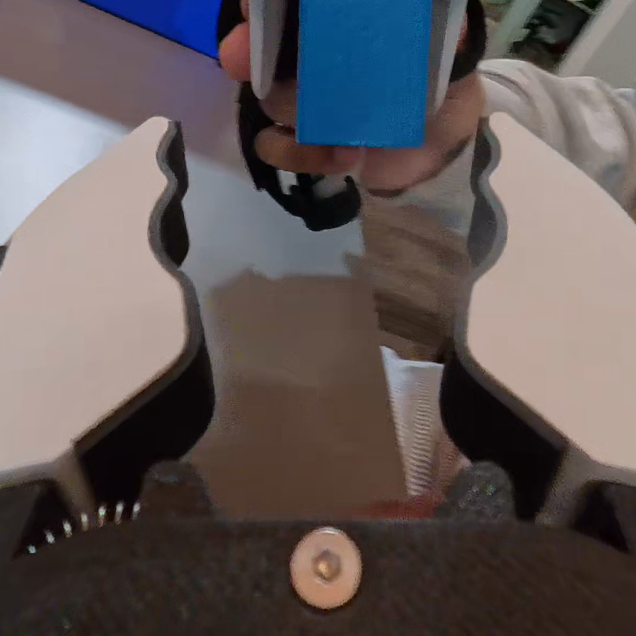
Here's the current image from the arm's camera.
- Depth reading at the point at (x=19, y=587)? I need it in inches. Tell me briefly.
- The depth of the point at (x=19, y=587) is 2.3 inches.
- Is the point at (x=574, y=335) more in the foreground than the point at (x=168, y=9)?
- Yes.
- Can you estimate how far the point at (x=19, y=587) is from the point at (x=112, y=391)? I need it in inches. Use a full sentence.
- The vector from the point at (x=112, y=391) to the point at (x=19, y=587) has a length of 0.8 inches.
- Need depth of the point at (x=112, y=391) from the camera. I need it in inches. Use a full sentence.
- The point at (x=112, y=391) lies at roughly 2.9 inches from the camera.
- Say the depth of the point at (x=99, y=185). I need it in inches. Use a full sentence.
- Looking through the camera, the point at (x=99, y=185) is about 4.0 inches away.
- What's the 3D distance the point at (x=168, y=9) to the point at (x=574, y=335)? I need it in inches. Use a full sentence.
- The point at (x=168, y=9) and the point at (x=574, y=335) sit about 15.2 inches from each other.
- Camera-to-point at (x=305, y=163) range? I need it in inches. Tell me briefly.
- The point at (x=305, y=163) is at a depth of 9.2 inches.
- What is the distance between the camera and the point at (x=129, y=507)? I need it in inches. Use a full sentence.
- The point at (x=129, y=507) appears at a camera distance of 3.1 inches.
